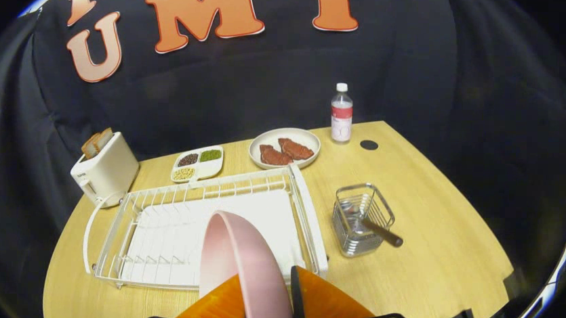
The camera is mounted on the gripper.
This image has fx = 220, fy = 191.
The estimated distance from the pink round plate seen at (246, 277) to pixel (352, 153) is 55.5cm.
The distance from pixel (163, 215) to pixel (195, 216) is 8.4cm.
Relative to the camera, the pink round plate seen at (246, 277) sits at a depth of 9.0cm.
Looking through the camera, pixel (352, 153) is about 59.7cm away.
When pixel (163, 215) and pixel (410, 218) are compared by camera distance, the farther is pixel (163, 215).
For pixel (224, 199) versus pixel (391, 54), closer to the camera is pixel (224, 199).
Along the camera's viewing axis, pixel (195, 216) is 43.2cm out.
